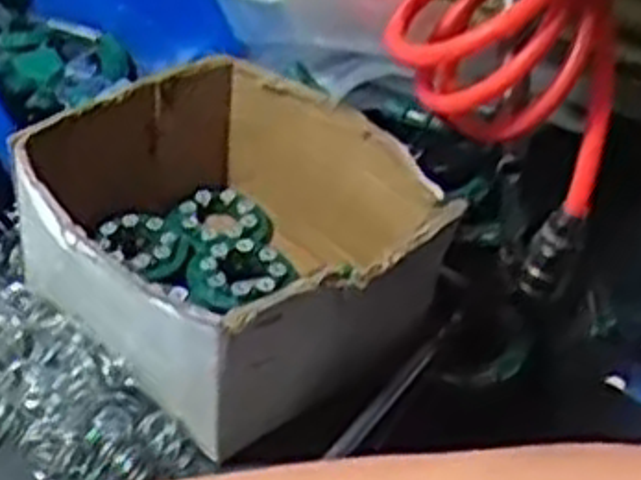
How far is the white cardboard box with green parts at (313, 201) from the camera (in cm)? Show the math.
Edge pixels: (92, 102), (370, 371)
Physical size ≈ 16.2 cm
Size in the image = √((370 − 92)² + (371 − 102)²) = 387 px
Focal length ≈ 1190 px
Distance = focal length × physical size / size in the image = 1190 × 16.2 / 387 = 49.8 cm
